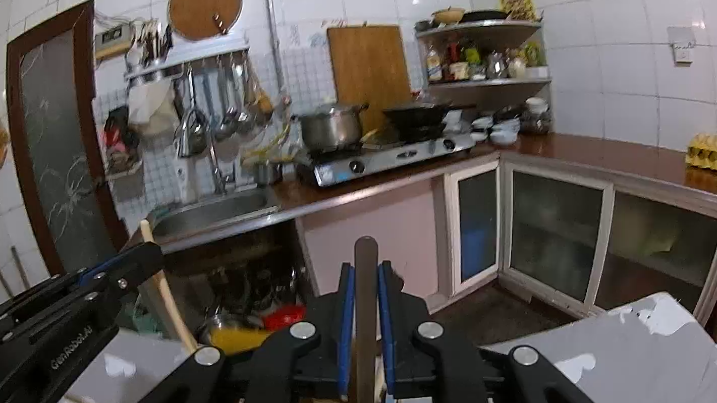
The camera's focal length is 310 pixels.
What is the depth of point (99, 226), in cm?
111.2
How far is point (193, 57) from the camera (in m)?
1.11
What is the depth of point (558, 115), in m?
1.47
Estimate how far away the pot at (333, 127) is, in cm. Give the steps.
Real size ≈ 23.4 cm
Edges: (301, 133), (360, 121)
Apparent size = √((360 − 301)² + (133 − 121)²) = 60 px
Depth = focal length × real size / apparent size = 310 × 23.4 / 60 = 120.9 cm
